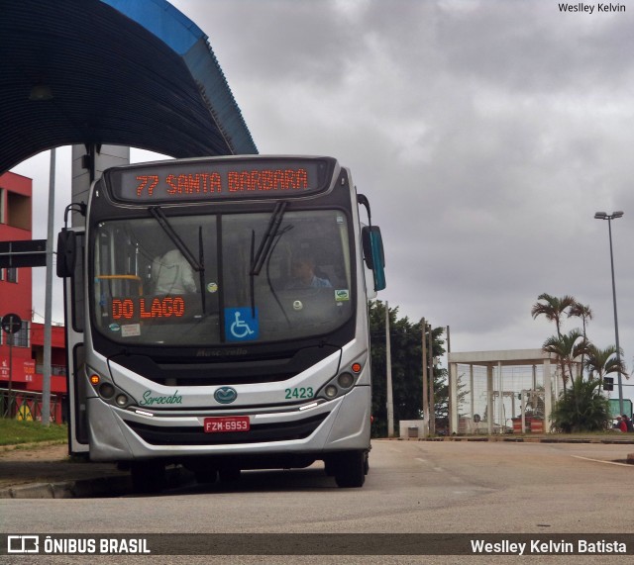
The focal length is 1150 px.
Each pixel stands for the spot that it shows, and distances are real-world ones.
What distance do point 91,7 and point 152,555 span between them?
30.9 feet

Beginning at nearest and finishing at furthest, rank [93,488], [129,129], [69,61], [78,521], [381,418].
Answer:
1. [78,521]
2. [93,488]
3. [69,61]
4. [129,129]
5. [381,418]

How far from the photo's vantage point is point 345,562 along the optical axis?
5922mm

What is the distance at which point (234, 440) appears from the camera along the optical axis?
11367 mm

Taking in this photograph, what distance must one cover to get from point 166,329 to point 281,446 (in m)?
1.69

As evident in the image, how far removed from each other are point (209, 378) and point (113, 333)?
1.14 m

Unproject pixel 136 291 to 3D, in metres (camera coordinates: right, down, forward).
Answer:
(-1.87, 0.09, 11.91)

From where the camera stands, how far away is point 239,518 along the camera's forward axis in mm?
8188

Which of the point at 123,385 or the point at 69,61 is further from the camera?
the point at 69,61

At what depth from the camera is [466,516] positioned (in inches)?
335

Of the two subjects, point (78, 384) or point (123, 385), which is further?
point (78, 384)

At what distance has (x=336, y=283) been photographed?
38.8 ft

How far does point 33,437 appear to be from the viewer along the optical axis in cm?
2680

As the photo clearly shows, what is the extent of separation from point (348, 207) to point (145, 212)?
216 cm

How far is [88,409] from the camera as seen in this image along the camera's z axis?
11.7 metres

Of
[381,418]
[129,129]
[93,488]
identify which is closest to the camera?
[93,488]

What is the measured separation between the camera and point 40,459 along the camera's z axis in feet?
63.9

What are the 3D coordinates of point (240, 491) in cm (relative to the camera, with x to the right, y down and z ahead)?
(-86, 233, 1280)

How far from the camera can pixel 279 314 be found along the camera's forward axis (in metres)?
11.7

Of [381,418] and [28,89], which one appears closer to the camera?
[28,89]

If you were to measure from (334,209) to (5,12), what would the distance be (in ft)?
17.7

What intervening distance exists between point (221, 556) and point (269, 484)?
8.91m

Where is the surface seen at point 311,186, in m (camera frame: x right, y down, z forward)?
(-0.06, -1.02, 12.25)
